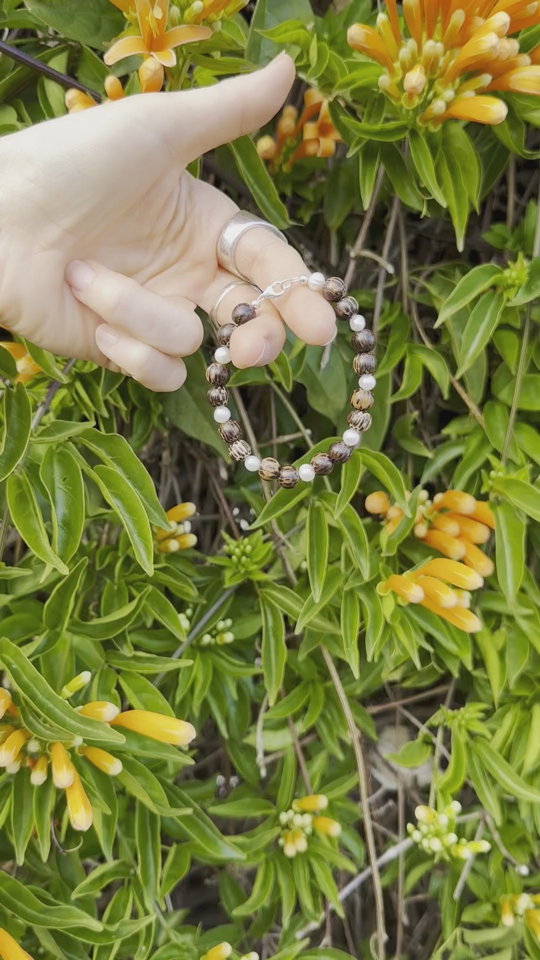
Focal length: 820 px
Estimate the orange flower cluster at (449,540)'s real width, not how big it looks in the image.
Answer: 55 millimeters
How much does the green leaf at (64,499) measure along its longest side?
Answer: 38 millimeters
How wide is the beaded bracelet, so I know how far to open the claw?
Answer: 73 millimeters
